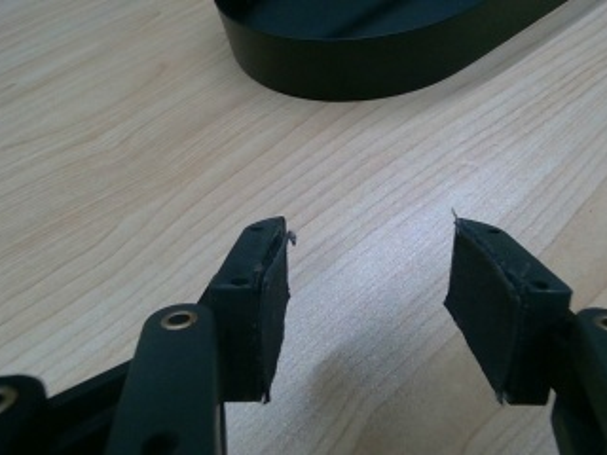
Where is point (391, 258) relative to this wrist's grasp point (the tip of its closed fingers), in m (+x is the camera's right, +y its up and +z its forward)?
(0.013, -0.003, 0.027)

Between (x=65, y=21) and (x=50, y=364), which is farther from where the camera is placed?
(x=65, y=21)

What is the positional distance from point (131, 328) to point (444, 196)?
0.392 feet

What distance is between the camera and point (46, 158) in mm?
205

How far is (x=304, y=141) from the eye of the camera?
180 millimetres

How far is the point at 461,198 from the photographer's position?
0.148 metres

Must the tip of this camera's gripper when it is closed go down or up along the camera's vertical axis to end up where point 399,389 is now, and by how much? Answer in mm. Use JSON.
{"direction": "down", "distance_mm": 38}

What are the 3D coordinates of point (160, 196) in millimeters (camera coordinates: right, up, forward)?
(-60, 13, 177)

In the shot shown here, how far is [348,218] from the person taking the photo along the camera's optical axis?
0.152 metres

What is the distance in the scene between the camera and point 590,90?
166mm

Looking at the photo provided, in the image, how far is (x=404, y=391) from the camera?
0.114 meters

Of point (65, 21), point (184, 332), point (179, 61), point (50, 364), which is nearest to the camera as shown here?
point (184, 332)

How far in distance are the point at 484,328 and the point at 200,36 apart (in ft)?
0.765

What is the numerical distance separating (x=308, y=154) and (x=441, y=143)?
2.16 inches

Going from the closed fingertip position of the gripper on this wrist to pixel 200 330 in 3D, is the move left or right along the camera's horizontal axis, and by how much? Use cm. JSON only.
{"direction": "left", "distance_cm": 3.4}

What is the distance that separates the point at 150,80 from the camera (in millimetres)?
229

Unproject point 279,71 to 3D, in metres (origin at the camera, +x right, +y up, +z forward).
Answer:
(-0.011, 0.072, 0.190)

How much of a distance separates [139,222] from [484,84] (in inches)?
6.31

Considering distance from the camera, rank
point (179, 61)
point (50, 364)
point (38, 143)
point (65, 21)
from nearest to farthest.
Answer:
point (50, 364) → point (38, 143) → point (179, 61) → point (65, 21)

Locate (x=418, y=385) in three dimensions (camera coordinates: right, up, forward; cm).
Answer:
(3.3, -4.5, 11.4)

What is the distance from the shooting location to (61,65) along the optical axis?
10.09 inches

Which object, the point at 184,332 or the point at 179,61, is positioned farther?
the point at 179,61

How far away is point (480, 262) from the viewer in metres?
0.083

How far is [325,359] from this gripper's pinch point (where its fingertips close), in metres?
0.036

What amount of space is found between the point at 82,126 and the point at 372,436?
200 mm

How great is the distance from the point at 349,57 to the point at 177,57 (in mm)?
115

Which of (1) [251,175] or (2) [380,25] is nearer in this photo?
(1) [251,175]
